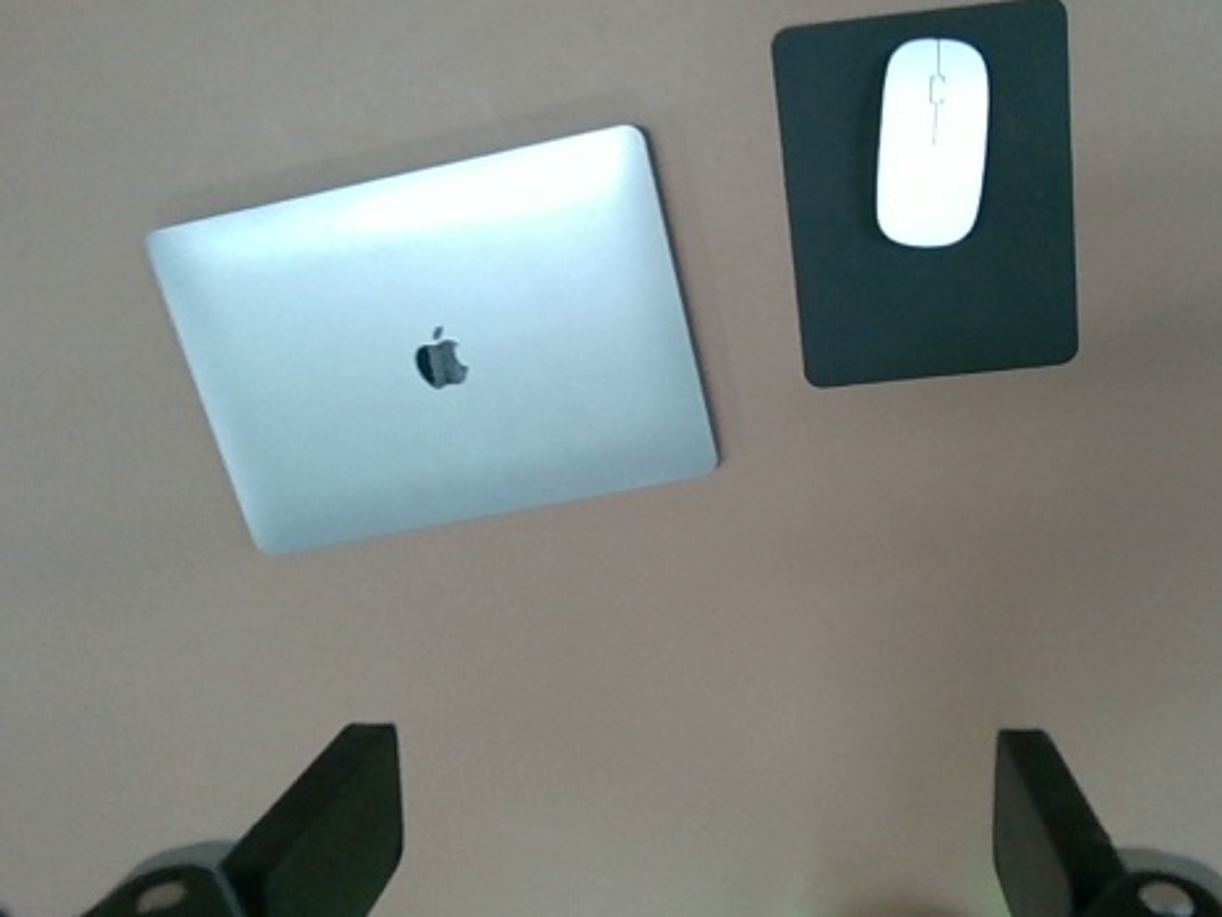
Which has fewer pixel columns between it and the image's left edge: the silver laptop at (442, 346) or the mouse at (936, 100)?
A. the mouse
B. the silver laptop
-> B.
If a laser pointer's dot moved from the silver laptop at (442, 346) to the mouse at (936, 100) on a screen displaying this picture, would it travel right or left?
A. right
B. left
-> A.
Would someone be mistaken to describe the mouse at (936, 100) as bigger than the silver laptop at (442, 346)?
A. yes
B. no
-> A.
